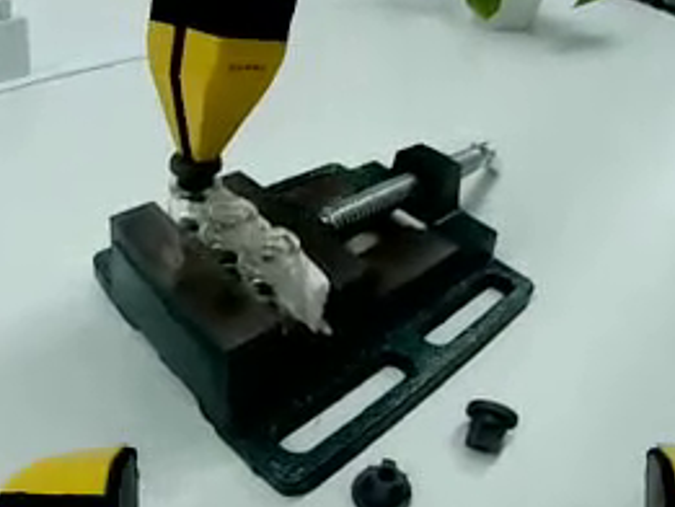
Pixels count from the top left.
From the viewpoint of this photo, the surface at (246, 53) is 150 mm away.
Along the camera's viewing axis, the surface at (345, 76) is 455 mm out.
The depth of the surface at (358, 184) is 258 mm.
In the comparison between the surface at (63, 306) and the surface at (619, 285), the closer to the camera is the surface at (63, 306).
